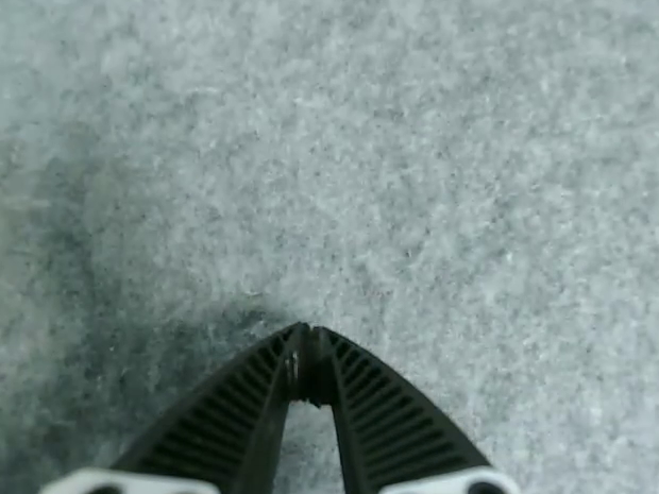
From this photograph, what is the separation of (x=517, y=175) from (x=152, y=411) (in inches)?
5.03

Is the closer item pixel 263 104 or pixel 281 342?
pixel 281 342

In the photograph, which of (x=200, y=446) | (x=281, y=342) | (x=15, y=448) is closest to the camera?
(x=200, y=446)

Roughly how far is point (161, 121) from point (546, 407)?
14.5 cm

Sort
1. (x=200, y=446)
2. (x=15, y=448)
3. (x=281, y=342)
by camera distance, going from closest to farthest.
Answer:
(x=200, y=446)
(x=281, y=342)
(x=15, y=448)

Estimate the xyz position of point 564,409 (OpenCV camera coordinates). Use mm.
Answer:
(64, 44, 129)

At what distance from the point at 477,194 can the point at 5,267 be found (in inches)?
5.83

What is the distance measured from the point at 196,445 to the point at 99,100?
12.4cm

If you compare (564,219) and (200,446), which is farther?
(564,219)

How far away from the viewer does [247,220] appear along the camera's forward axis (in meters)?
0.15

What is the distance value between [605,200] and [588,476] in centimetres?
7.7

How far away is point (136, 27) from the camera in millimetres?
166

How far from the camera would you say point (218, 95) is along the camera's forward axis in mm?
158

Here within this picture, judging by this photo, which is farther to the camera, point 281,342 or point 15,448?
point 15,448

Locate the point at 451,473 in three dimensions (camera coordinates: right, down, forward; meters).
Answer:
(0.020, 0.037, 0.079)

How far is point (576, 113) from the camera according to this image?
0.471ft

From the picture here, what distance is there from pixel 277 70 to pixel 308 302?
76 mm

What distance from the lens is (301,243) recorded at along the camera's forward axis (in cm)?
14.6

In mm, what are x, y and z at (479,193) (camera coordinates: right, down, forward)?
(45, -16, 142)

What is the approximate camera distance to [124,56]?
0.16 meters

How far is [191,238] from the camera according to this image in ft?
0.49

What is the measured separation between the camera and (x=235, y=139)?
15.4 centimetres

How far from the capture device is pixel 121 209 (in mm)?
154
